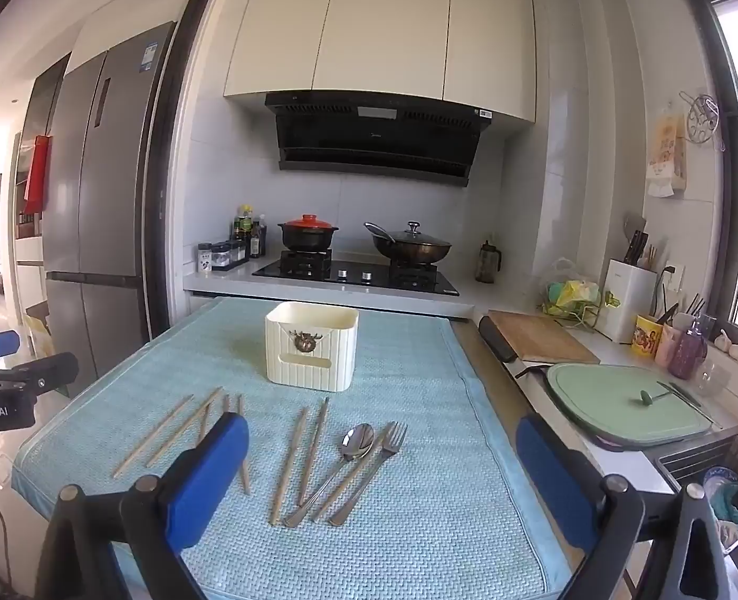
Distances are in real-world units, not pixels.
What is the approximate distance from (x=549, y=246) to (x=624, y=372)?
595mm

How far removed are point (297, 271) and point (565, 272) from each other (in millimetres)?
976

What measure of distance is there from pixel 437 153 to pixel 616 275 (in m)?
0.870

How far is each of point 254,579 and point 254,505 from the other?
100 millimetres

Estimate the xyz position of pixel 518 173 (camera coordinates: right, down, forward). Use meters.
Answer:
(0.626, -0.543, 1.195)

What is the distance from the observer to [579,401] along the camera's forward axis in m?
0.432

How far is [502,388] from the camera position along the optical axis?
62.2 cm

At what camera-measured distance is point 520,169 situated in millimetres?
1180

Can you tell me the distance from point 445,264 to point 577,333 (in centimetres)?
81.2

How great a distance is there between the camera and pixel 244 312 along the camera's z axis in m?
0.906

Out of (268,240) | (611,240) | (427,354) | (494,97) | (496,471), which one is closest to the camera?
(496,471)

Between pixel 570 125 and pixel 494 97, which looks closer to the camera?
pixel 570 125

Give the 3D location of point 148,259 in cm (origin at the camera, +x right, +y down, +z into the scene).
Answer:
(-77.3, -15.3, 94.1)

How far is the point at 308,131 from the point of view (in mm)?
1248

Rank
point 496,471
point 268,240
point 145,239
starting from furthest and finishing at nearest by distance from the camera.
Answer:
point 268,240, point 145,239, point 496,471

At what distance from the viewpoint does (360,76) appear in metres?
1.001

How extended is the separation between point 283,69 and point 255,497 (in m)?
1.336

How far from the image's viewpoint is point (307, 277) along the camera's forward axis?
1.129 metres

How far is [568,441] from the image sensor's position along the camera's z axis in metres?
0.380

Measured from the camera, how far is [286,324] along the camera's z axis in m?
0.535

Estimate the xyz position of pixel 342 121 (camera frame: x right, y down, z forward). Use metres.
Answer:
(-0.118, -0.753, 1.214)

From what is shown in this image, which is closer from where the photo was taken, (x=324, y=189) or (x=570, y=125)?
(x=570, y=125)

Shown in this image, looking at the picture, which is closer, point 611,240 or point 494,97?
point 611,240
